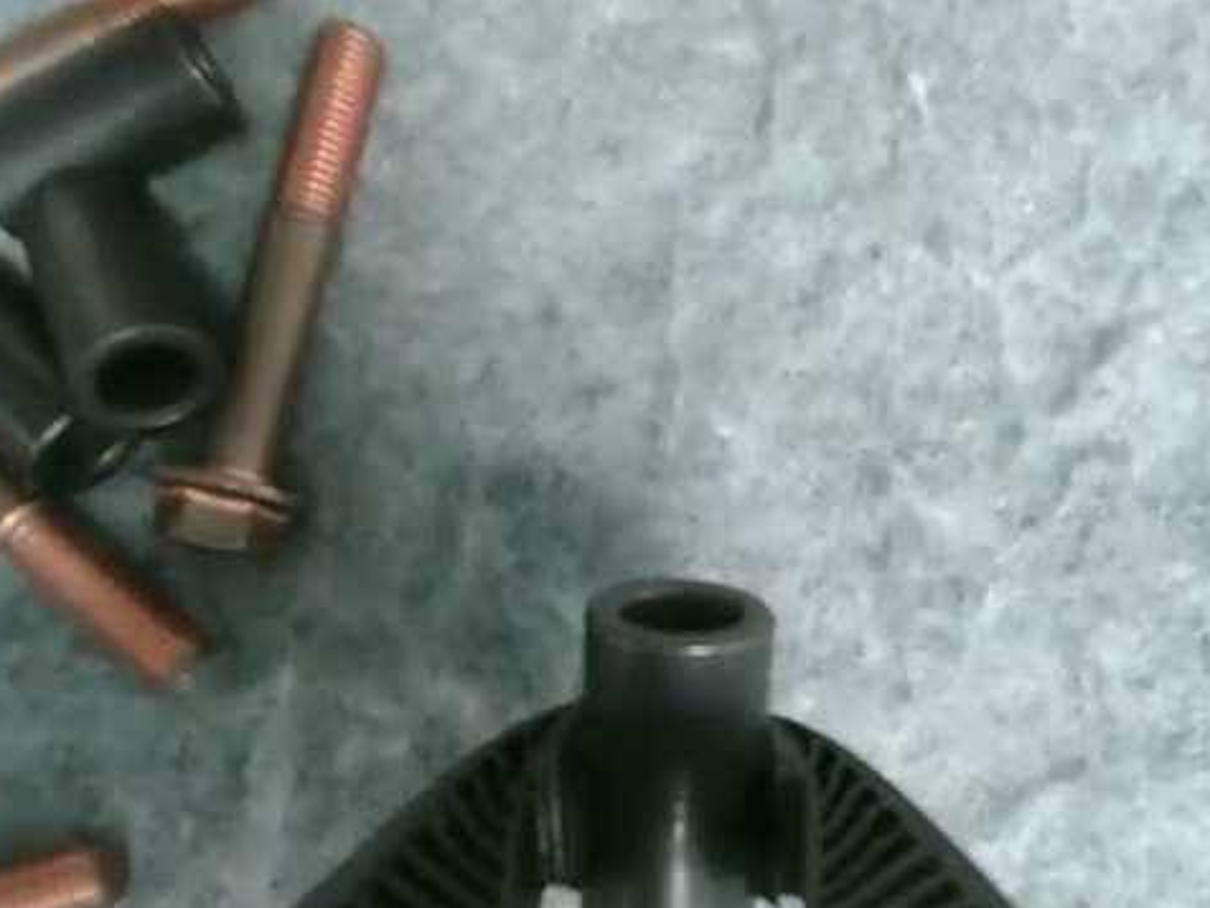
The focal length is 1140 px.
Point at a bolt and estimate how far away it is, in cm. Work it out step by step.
Location: (227, 502)
Endpoints: (214, 548), (319, 34)
Apparent size = sqrt((319 - 214)^2 + (548 - 34)^2) = 525 px
Real size ≈ 7.2 cm
Depth = focal length * real size / apparent size = 1140 * 7.2 / 525 = 15.6 cm
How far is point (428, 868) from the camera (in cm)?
9.6
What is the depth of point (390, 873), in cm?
9.5
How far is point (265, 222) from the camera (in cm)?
15.3
